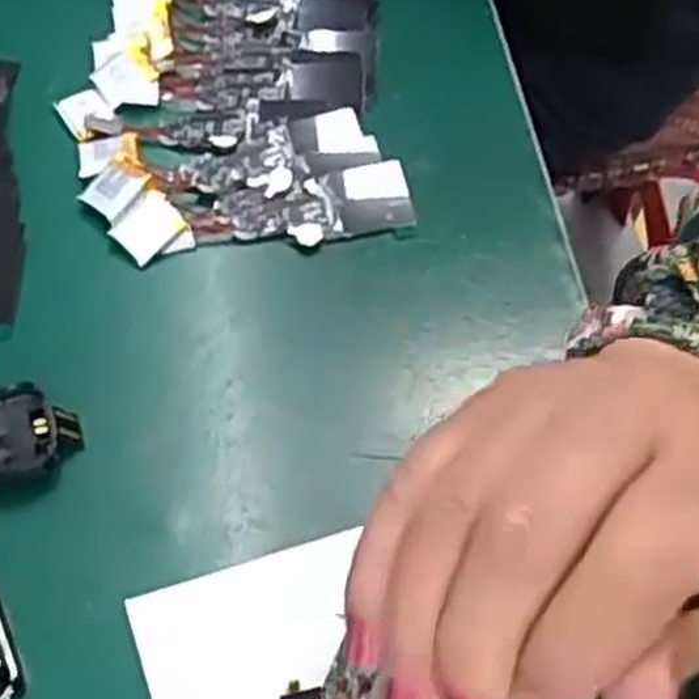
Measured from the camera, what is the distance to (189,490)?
12.68 inches

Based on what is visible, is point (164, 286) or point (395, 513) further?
point (164, 286)

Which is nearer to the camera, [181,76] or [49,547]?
[49,547]

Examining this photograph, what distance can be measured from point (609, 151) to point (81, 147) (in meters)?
0.51

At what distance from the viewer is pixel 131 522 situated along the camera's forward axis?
31.4 cm

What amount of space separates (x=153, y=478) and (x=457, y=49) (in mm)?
239

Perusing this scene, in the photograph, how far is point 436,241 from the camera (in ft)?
1.28

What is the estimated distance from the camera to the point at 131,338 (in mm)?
349

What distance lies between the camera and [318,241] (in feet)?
1.25

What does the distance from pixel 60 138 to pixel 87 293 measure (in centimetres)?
7.8

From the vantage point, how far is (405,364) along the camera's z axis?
35.5 cm

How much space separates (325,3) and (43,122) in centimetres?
13.6

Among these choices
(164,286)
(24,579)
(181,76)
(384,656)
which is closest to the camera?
(384,656)

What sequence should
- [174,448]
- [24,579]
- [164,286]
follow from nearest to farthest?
[24,579], [174,448], [164,286]

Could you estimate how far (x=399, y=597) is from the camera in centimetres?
19.8

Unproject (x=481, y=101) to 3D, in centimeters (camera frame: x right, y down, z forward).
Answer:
(5.4, -10.4, 43.3)

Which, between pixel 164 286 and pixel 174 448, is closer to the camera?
pixel 174 448

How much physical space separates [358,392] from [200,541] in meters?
0.08

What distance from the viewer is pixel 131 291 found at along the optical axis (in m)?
0.36

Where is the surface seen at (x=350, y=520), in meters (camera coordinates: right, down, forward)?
(0.000, 0.057, 0.320)

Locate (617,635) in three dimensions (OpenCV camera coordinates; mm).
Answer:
(49, 53, 181)

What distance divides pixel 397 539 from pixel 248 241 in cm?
20.0

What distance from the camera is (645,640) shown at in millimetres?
179
